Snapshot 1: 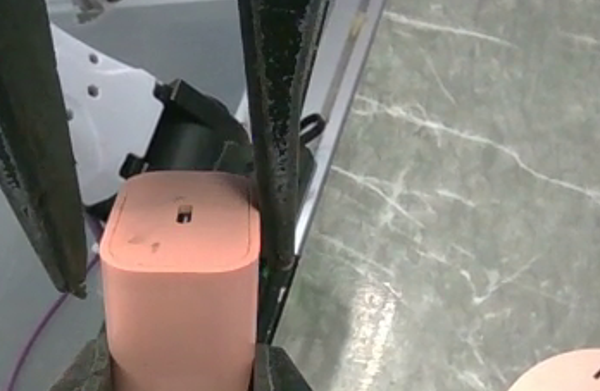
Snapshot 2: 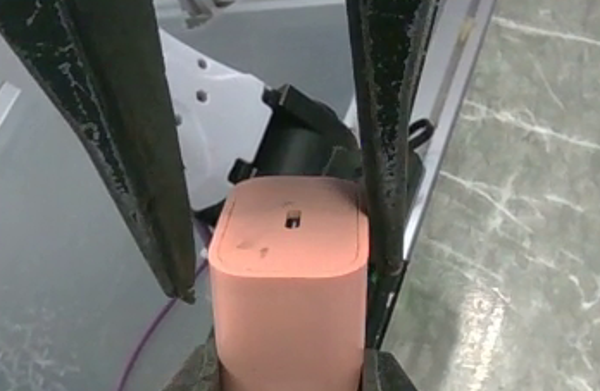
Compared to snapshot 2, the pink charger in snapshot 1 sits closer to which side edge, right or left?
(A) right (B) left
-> (B)
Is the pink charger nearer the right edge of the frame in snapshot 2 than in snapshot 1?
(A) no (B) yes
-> (B)
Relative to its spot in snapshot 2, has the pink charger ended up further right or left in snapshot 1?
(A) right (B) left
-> (B)
